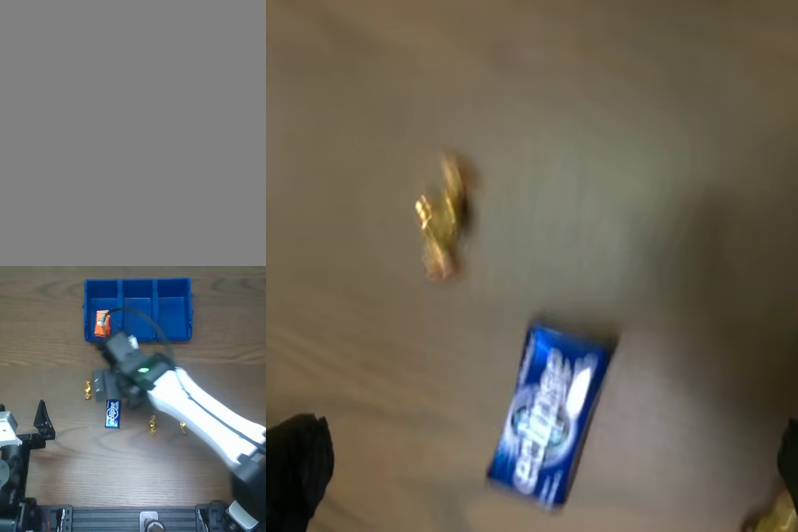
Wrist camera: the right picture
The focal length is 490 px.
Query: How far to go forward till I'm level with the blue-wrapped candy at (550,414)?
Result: 7.7 centimeters
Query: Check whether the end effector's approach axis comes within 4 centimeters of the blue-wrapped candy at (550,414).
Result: no
